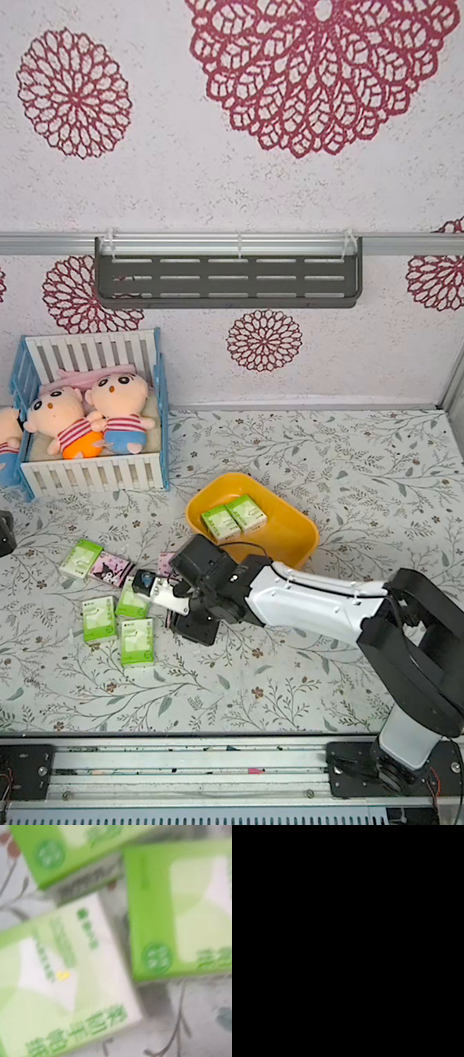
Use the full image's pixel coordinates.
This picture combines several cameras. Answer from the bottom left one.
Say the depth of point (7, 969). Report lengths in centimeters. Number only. 13.5
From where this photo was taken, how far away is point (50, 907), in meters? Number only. 0.170
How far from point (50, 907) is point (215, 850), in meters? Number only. 0.083
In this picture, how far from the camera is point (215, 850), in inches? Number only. 5.3
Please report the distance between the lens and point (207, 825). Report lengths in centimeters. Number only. 16.9
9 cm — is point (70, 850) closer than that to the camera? No.
